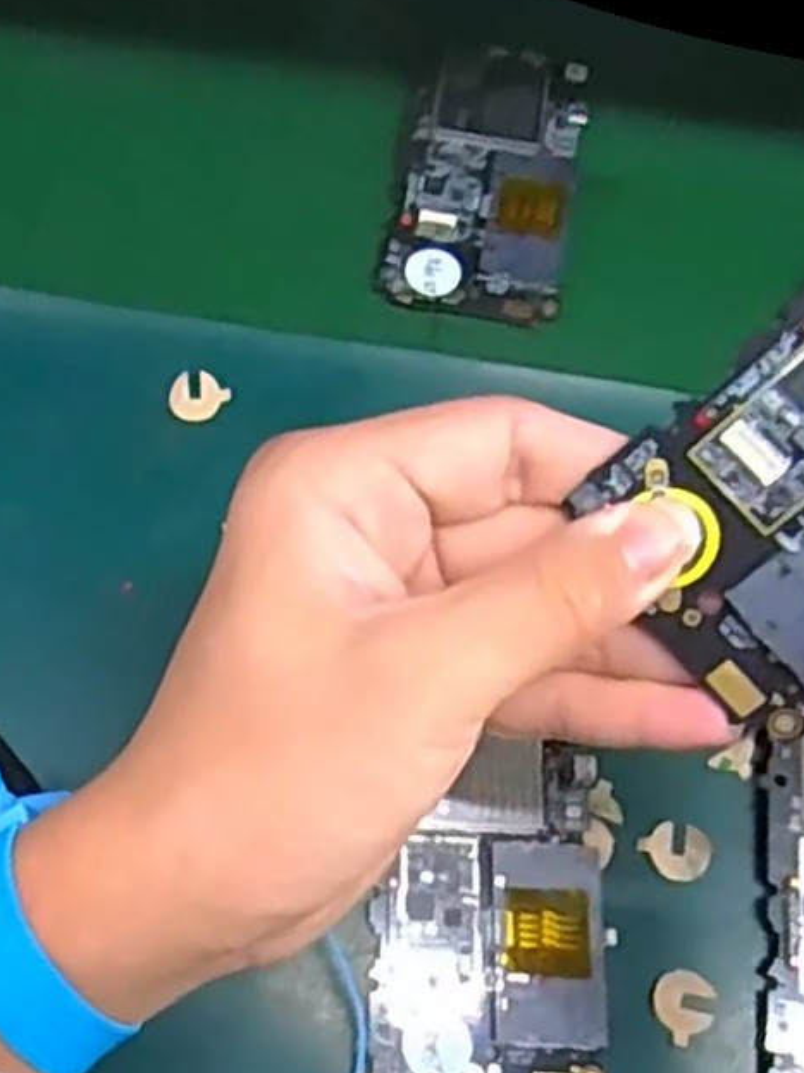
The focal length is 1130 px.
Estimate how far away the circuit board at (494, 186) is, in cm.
42.6
